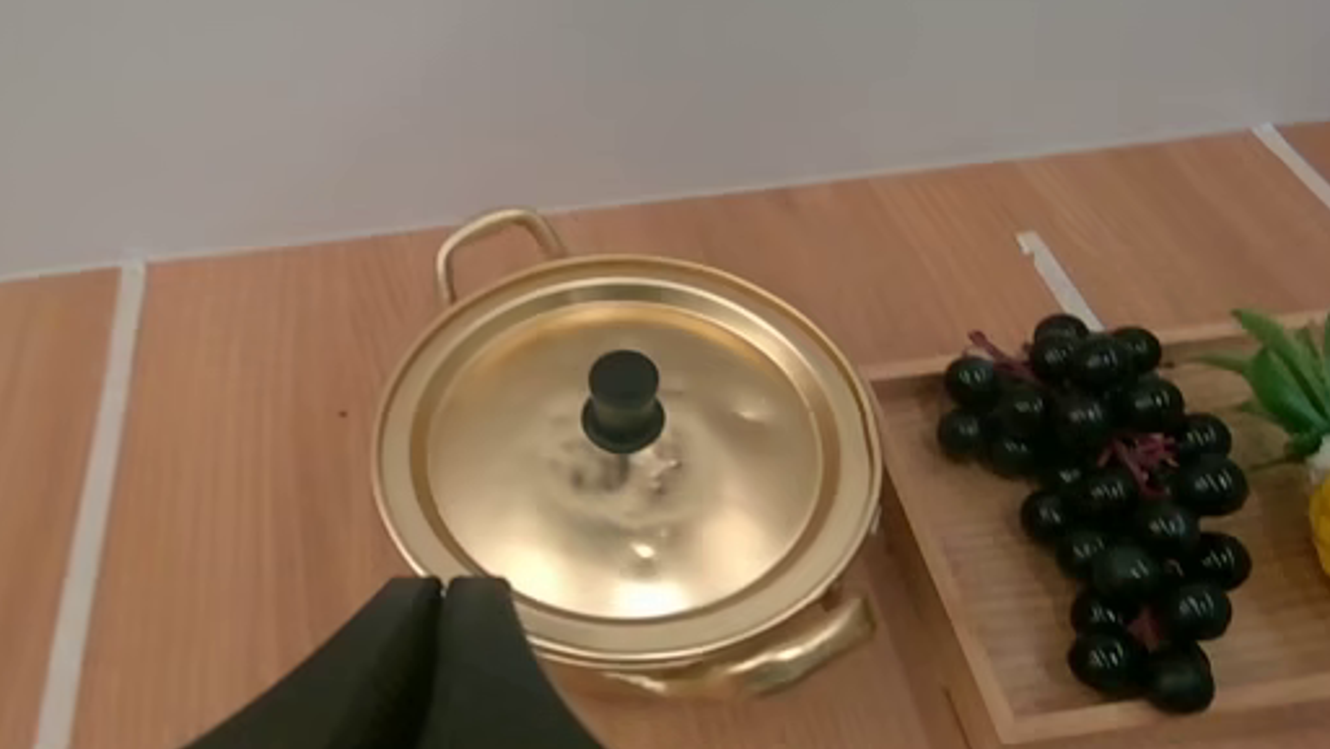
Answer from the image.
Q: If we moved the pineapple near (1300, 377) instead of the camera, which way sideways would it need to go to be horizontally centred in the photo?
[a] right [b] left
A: [b]
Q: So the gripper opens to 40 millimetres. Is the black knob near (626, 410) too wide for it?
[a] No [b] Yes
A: [a]
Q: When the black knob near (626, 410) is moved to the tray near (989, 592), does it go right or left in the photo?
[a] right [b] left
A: [a]
